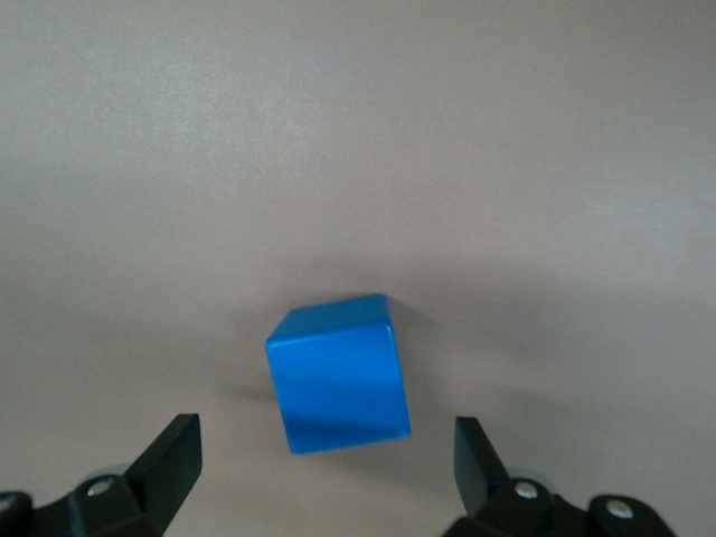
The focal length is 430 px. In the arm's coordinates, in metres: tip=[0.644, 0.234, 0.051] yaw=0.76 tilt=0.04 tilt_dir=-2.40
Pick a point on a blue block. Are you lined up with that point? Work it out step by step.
Blue block: pixel (331, 352)
Going straight down, the gripper lands at: (333, 423)
Offset right in the picture ≈ 0.000 m
Offset up in the picture ≈ 0.028 m
Picture right, in the arm's axes = (cos(yaw), sin(yaw)) = (cos(0.76), sin(0.76)) = (0.725, 0.689)
Picture up, in the arm's axes = (-sin(yaw), cos(yaw)) = (-0.689, 0.725)
Move = offset right * picture right + offset up * picture up = 0.000 * (0.725, 0.689) + 0.028 * (-0.689, 0.725) = (-0.019, 0.020) m
Target = tip + move = (0.644, 0.234) + (-0.019, 0.020) = (0.625, 0.254) m
Length of the move = sqrt((-0.019)^2 + 0.020^2) = 0.028 m
Lined up (within 0.02 m)? 0.028 >= 0.02, so no
